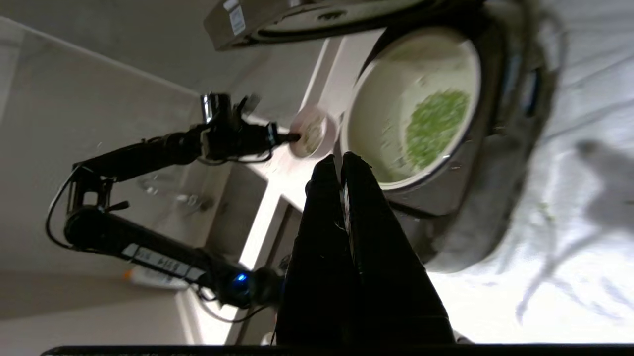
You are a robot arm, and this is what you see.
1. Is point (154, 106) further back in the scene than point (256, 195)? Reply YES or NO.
NO
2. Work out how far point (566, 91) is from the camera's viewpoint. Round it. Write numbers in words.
forty-one centimetres
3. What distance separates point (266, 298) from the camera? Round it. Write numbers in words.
sixty-nine centimetres
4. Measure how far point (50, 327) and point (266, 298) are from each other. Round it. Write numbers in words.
one hundred four centimetres
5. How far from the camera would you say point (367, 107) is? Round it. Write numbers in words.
fifty-five centimetres
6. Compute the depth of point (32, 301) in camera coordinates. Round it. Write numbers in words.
one hundred twenty-five centimetres
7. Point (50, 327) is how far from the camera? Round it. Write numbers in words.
one hundred eighteen centimetres
